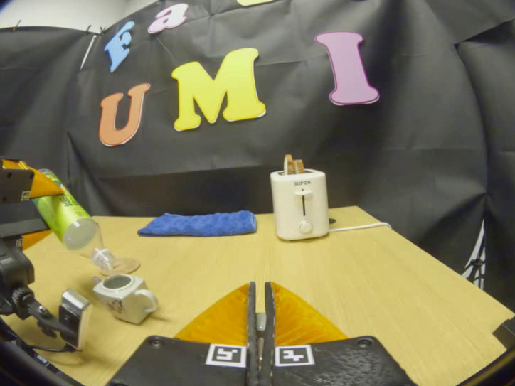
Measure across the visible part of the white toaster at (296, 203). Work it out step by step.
Actual span ≈ 12.2 cm
Opposite edges: (273, 206), (327, 201)
Span in pixels = √((327 − 273)² + (206 − 201)²) = 54 px
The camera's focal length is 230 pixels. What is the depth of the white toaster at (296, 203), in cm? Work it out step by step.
Distance = focal length × actual span ÷ span in pixels = 230 × 12.2 ÷ 54 = 52.0 cm
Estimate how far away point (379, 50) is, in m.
0.55
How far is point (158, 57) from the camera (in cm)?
81.0
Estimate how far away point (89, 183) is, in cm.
90.2
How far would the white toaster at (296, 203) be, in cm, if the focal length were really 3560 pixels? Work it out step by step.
Distance = focal length × actual span ÷ span in pixels = 3560 × 12.2 ÷ 54 = 804.3 cm
